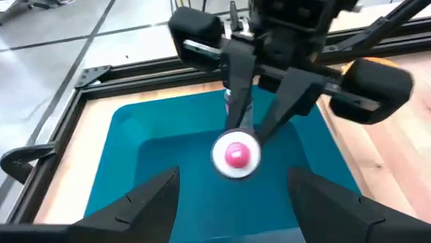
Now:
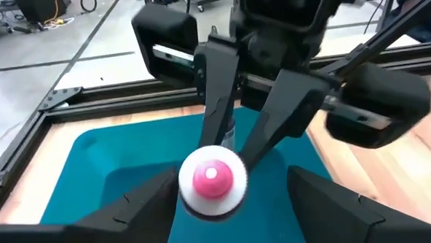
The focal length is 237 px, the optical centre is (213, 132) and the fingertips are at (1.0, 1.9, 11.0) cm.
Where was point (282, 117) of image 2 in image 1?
[289, 104]
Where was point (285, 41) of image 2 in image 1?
[294, 39]
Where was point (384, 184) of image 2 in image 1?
[389, 154]
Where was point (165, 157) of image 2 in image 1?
[191, 129]
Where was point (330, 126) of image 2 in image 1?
[333, 106]
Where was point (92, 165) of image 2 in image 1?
[128, 136]
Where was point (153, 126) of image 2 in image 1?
[179, 102]
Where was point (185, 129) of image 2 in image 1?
[208, 104]
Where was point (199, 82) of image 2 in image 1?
[223, 73]
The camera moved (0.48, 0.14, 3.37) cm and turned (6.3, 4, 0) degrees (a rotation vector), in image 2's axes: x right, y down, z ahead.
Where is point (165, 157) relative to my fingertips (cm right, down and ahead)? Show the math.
In image 1: (191, 129)
Lens distortion: small
With the camera's turn undone = (191, 129) rotated by (-6.3, -4, 0) degrees = (174, 155)
Shift in x = 174 − 165 = 9 px, too small to triangulate
Depth by eye ≈ 31.1 cm
Right of the camera = (x − centre x) × depth ÷ focal length = (165 − 213) × 31.1 ÷ 237 = -6.3 cm
Down from the camera = (y − centre y) × depth ÷ focal length = (157 − 132) × 31.1 ÷ 237 = 3.3 cm
Offset = (right, down, depth) − fingertips = (-6.3, 3.3, 31.1) − (1.0, 1.9, 11.0) = (-7.3, 1.4, 20.1) cm
Between the fingers? no
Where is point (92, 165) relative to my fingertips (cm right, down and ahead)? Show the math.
In image 1: (128, 136)
Lens distortion: small
With the camera's turn undone = (128, 136) rotated by (-6.3, -4, 0) degrees = (108, 163)
Shift in x = 108 − 92 = 16 px
Pixels from centre = 108 − 213 = -105 px
Depth = (focal length × move right − pixels from centre × move ahead) ÷ shift = (237 × 0.48 − (-105) × 3.37) ÷ 16 = (113.76 − (-353.85)) ÷ 16 = 467.61 ÷ 16 = 29.2 cm
Right of the camera = (x − centre x) × depth ÷ focal length = (92 − 213) × 29.2 ÷ 237 = -14.9 cm
Down from the camera = (y − centre y) × depth ÷ focal length = (165 − 132) × 29.2 ÷ 237 = 4.1 cm
Offset = (right, down, depth) − fingertips = (-14.9, 4.1, 29.2) − (1.0, 1.9, 11.0) = (-15.9, 2.2, 18.2) cm
Between the fingers? no
